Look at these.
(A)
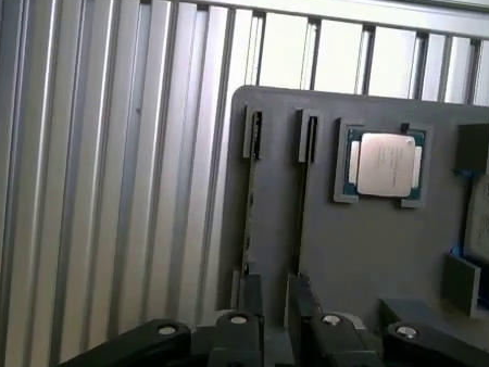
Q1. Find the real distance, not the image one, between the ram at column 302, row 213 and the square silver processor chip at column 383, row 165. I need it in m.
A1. 0.064 metres

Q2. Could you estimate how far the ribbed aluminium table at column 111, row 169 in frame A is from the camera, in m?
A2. 0.306 metres

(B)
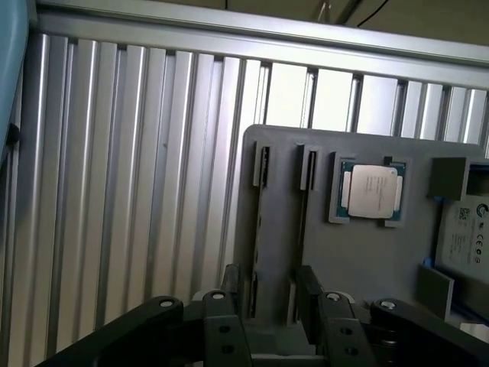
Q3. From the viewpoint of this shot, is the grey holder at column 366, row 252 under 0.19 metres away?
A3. nope

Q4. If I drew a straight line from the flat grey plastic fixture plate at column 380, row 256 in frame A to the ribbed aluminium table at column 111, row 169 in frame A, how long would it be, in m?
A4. 0.204 metres

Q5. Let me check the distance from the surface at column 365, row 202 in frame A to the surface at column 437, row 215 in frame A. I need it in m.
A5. 0.054 metres

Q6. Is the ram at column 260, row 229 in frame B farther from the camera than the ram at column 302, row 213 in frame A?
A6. nope

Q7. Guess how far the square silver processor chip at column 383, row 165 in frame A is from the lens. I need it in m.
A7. 0.293 metres

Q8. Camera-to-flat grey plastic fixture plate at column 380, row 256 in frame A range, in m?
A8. 0.312 metres

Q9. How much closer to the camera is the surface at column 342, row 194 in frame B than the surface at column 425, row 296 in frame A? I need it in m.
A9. 0.071 metres

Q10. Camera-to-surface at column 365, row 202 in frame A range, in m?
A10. 0.308 metres

